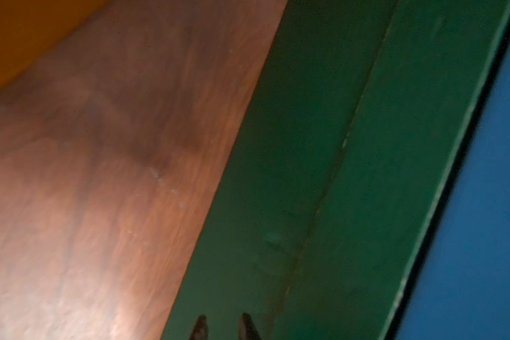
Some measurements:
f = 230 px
Tell me the sideways distance I'd have to cover to line up with the green box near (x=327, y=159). Report lengths in cm. Reply in plain English.

Just about 4.7 cm to the right.

Give me the range from the camera to the green box. Report lengths in cm. Reply in plain English.

Roughly 10.6 cm.

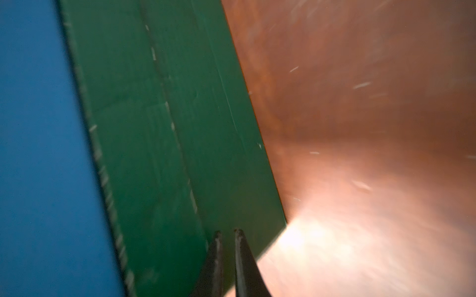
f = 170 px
Tell me the sideways distance I'd have to cover to line up with the blue box near (x=38, y=129). Report lengths in cm. Reply in plain English.

Just about 7.8 cm to the left.

Give me the range from the camera to the blue box near (x=38, y=129). Report lengths in cm. Reply in plain English.

Roughly 6.7 cm.

